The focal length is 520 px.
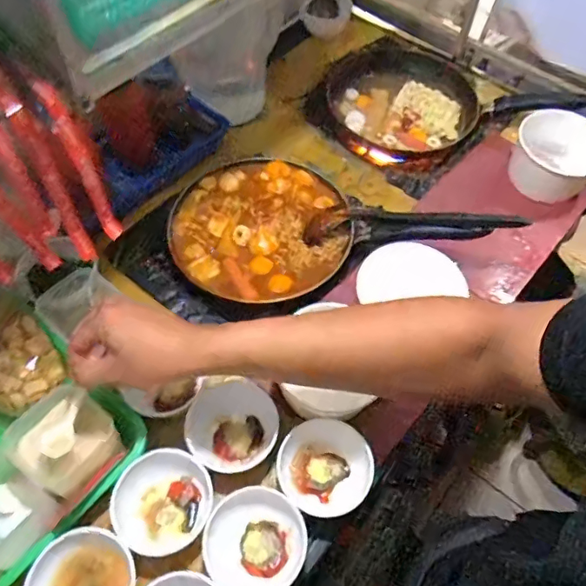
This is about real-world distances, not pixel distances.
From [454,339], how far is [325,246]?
0.929 feet

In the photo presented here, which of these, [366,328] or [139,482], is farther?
[139,482]

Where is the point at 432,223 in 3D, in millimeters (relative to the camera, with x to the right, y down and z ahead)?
(167, -84, 627)

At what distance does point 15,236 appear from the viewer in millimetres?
404

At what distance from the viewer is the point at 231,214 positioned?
0.696m

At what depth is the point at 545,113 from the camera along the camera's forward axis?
0.762 meters

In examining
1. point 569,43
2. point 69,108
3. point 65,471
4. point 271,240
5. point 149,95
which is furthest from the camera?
point 569,43

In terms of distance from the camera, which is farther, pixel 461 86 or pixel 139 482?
pixel 461 86

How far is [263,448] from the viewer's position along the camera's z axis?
559mm

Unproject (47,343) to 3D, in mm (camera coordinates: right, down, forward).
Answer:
(-265, 55, 564)

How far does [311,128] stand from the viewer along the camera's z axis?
0.828 meters

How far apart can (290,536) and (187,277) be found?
0.317m

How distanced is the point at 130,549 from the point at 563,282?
82.4 centimetres

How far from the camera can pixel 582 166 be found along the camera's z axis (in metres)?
0.781

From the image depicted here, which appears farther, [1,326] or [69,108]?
[1,326]

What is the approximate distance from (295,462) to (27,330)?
31.8cm

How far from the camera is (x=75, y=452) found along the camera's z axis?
0.515 metres

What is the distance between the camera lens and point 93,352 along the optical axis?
18.76 inches

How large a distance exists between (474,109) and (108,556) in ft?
2.636

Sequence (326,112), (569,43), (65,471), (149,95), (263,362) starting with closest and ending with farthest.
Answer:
(263,362) < (65,471) < (149,95) < (326,112) < (569,43)

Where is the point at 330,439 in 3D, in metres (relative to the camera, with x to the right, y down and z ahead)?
(0.041, 0.157, 0.561)

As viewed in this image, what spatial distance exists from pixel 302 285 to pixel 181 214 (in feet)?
0.631

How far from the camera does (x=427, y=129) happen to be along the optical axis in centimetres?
82.1
